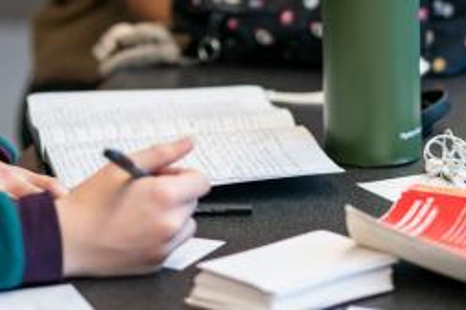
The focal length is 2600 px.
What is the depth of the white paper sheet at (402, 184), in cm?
237.6
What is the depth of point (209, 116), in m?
2.56
